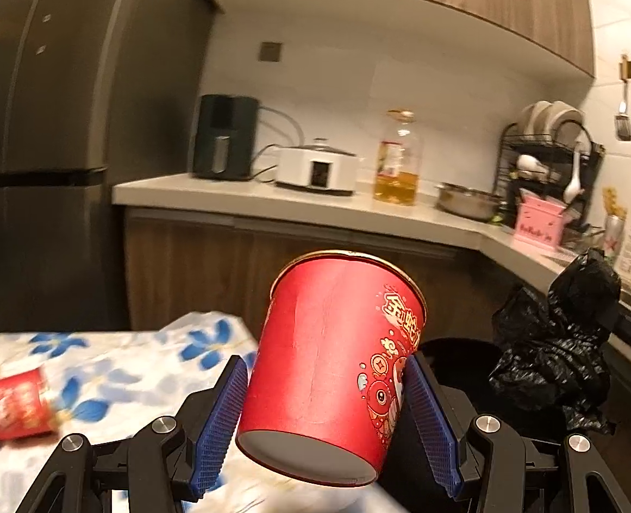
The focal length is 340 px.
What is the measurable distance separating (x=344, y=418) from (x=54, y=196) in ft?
2.901

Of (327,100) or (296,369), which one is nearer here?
(296,369)

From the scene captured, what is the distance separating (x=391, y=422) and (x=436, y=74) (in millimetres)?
1448

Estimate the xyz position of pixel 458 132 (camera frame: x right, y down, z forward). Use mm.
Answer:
(604, -540, 1252)

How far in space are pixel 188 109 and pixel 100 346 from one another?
105.0 cm

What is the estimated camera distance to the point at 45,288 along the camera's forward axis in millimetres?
699

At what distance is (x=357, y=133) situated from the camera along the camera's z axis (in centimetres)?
125.6

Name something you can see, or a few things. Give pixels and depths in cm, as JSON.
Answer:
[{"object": "oil bottle", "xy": [399, 155], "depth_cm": 106.5}, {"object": "blue-flowered cloth", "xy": [124, 368], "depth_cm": 34.1}, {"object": "kitchen counter", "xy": [276, 200], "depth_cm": 77.2}, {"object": "red paper cup", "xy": [330, 362], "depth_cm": 10.2}]

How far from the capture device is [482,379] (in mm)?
377

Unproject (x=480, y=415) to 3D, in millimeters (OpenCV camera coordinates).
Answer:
(43, 40, 70)

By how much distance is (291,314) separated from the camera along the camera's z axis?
122mm

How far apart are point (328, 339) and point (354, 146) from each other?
4.137ft

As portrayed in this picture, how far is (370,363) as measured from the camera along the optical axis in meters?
0.104

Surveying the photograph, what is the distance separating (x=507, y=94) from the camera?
1.189 m

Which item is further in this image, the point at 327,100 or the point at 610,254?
the point at 327,100

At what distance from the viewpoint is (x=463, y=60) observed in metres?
1.156

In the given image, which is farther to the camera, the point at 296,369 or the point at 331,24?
the point at 331,24

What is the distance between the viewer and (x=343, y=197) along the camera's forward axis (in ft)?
3.421
